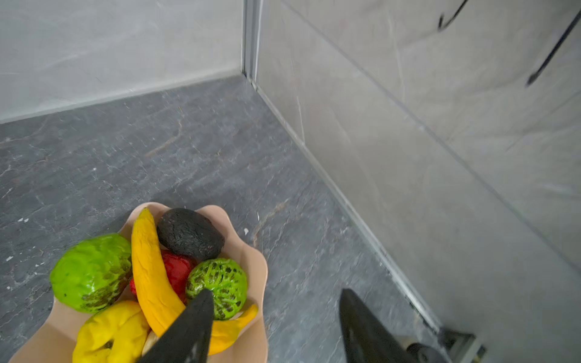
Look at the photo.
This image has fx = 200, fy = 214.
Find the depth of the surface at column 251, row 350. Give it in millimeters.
230 millimeters.

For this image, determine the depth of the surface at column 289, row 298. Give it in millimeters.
315 millimeters.

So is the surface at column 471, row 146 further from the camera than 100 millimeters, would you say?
Yes.

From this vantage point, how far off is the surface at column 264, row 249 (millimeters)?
345 millimeters.

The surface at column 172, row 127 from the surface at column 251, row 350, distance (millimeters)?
409 millimeters.

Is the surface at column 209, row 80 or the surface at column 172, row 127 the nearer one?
The surface at column 172, row 127.

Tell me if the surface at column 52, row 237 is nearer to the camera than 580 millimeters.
Yes.

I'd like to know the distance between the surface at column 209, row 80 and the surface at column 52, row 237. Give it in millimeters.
434 millimeters.

